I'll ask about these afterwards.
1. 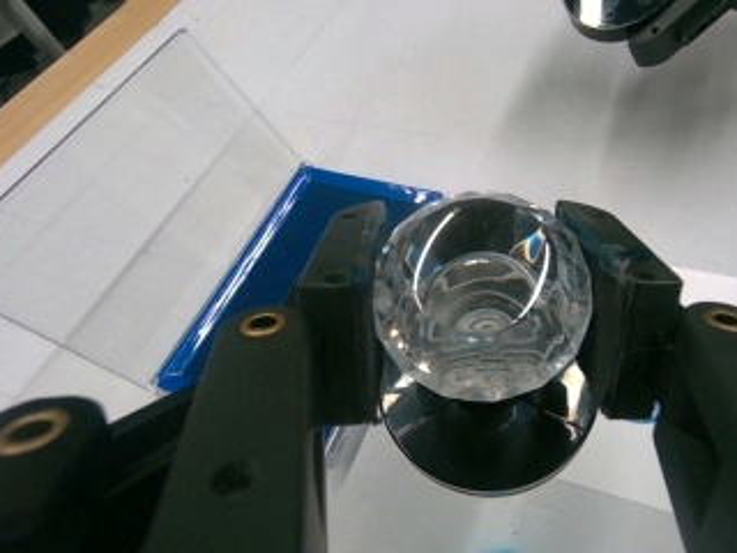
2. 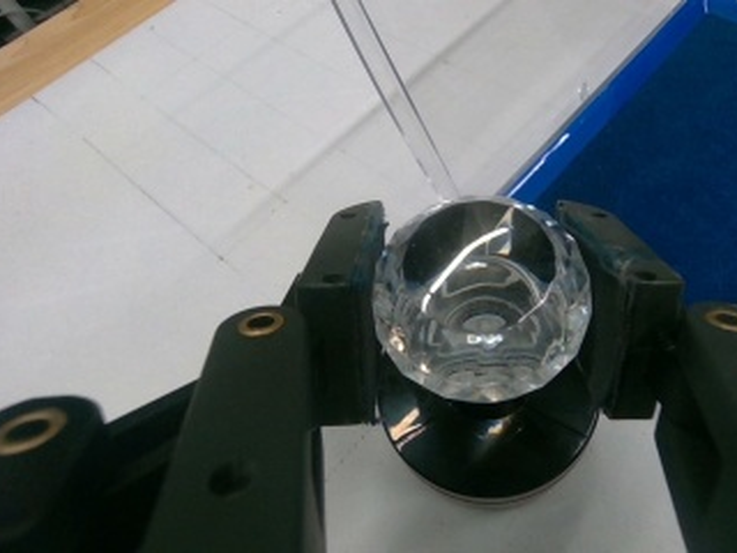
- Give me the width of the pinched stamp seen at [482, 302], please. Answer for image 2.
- 3.6 cm.
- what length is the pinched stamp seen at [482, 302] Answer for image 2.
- 6.3 cm.
